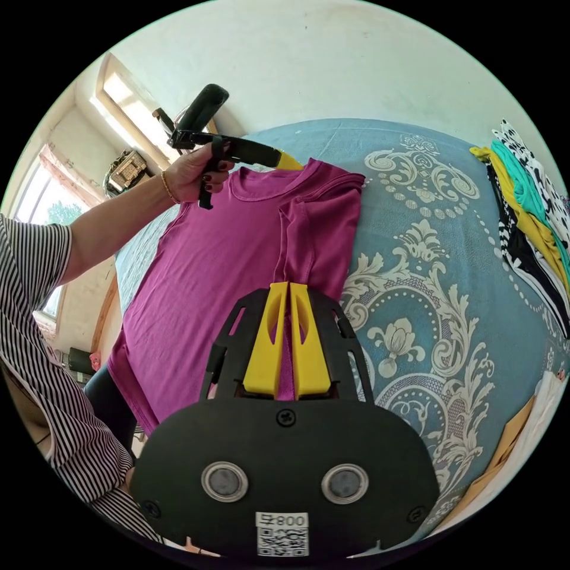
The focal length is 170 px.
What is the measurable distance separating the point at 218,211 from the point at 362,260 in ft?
1.059

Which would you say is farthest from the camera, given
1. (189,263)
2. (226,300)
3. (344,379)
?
(189,263)

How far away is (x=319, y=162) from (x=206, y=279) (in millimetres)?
285

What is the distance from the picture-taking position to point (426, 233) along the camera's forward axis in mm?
157

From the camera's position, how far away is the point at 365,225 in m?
0.192

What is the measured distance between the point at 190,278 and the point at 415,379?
35.2 cm

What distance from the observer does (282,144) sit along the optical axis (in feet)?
1.275

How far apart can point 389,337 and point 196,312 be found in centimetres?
25.8

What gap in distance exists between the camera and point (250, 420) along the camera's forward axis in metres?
0.043

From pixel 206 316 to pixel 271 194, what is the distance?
24.4cm

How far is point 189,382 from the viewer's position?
0.625 ft

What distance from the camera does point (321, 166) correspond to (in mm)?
247

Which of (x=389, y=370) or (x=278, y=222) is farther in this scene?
(x=278, y=222)

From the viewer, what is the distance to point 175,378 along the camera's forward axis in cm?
20.0

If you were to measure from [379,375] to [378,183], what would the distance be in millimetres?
273

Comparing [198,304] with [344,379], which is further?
[198,304]

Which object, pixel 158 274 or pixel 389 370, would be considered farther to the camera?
pixel 158 274

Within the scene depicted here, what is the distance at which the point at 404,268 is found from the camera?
0.153 m

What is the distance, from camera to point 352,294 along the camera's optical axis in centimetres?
16.7

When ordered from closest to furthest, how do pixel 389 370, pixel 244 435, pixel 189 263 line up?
pixel 244 435
pixel 389 370
pixel 189 263

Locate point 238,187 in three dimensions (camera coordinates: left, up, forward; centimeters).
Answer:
(11.4, 23.8, 33.9)

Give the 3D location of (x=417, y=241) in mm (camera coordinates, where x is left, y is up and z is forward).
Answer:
(-156, 57, 159)

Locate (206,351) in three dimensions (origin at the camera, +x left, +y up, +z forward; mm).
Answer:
(110, -85, 201)
